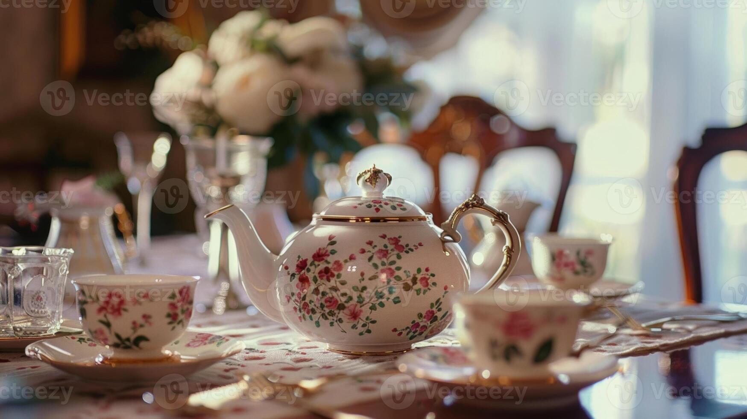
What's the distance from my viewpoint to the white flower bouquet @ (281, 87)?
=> 148.7 centimeters.
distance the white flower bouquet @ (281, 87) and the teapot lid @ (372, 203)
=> 51.9 centimeters.
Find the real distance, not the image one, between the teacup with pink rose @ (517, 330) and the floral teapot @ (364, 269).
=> 18.8 centimeters.
